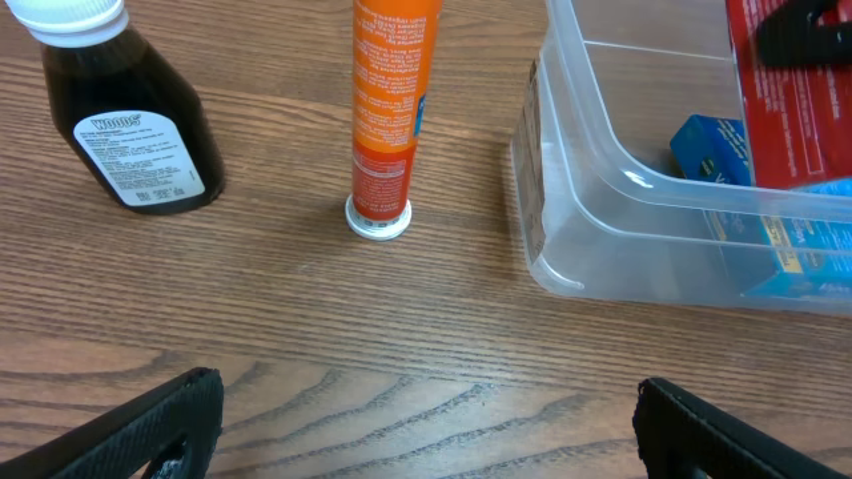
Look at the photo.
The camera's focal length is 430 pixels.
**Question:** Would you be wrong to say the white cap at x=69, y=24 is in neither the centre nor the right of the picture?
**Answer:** no

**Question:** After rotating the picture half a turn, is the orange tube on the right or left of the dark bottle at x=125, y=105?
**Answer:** left

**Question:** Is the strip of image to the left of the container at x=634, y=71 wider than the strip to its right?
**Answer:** yes

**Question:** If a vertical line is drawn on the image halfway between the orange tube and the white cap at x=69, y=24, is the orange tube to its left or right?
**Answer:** right

